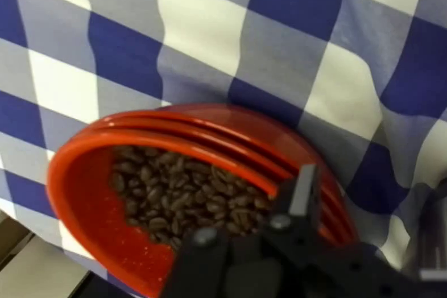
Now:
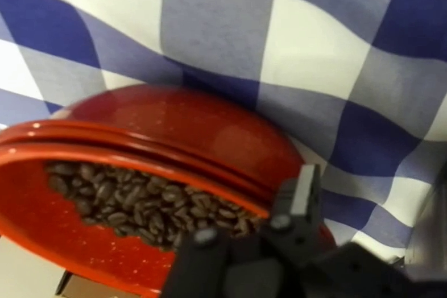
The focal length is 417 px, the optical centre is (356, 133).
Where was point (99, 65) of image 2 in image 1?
[161, 97]
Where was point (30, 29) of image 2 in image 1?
[113, 65]
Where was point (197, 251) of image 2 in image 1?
on the gripper
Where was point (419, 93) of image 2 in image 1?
[408, 137]
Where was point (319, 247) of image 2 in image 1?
on the gripper
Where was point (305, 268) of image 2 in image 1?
on the gripper
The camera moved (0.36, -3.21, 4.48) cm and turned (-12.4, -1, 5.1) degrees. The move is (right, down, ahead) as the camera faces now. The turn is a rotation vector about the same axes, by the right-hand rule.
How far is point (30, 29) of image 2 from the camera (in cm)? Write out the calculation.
Same point in image 1: (113, 65)
Lens distortion: small
Without the rotation = (113, 65) rotated by (12.4, 1, -5.1) degrees = (100, -8)
Parallax in x = 100 - 30 = 70 px
Pixels from centre = 100 - 356 = -256 px
Depth = (focal length * move right - pixels from centre * move ahead) / parallax = (417 * 0.36 - (-256) * 4.48) / 70 = (150.12 - (-1146.88)) / 70 = 1297 / 70 = 18.5 cm
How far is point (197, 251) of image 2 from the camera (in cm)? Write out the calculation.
Same point in image 1: it moves with the camera, so can't triangulate
Estimated depth ~ 10.2 cm
